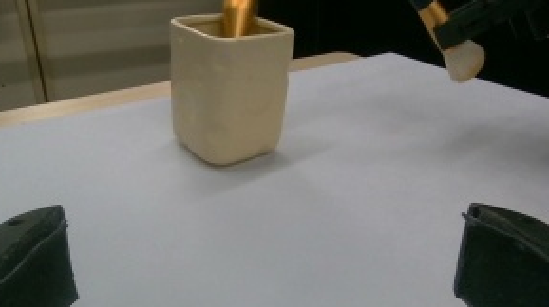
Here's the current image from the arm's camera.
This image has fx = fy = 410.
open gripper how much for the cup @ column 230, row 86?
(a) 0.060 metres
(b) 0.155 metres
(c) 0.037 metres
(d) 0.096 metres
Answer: (d)
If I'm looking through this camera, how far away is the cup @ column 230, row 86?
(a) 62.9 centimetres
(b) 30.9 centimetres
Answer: (b)
